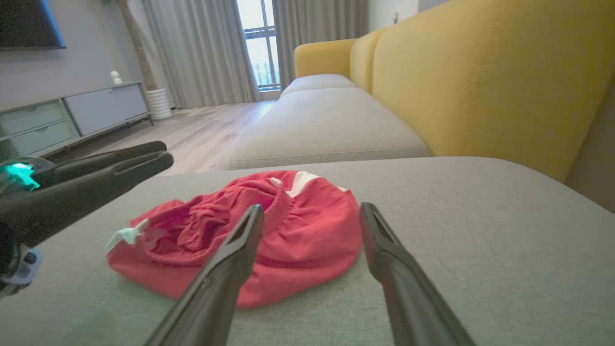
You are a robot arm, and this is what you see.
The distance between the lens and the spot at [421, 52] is 701 millimeters.
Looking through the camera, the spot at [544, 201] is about 293 millimeters away.
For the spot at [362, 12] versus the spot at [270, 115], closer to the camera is the spot at [270, 115].
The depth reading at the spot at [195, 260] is 194 millimeters.
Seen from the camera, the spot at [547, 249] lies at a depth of 221 millimeters.
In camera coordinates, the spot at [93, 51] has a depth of 2371 millimeters.
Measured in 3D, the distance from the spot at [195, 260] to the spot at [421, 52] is 821 millimeters.
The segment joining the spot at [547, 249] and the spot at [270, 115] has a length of 900 millimeters.
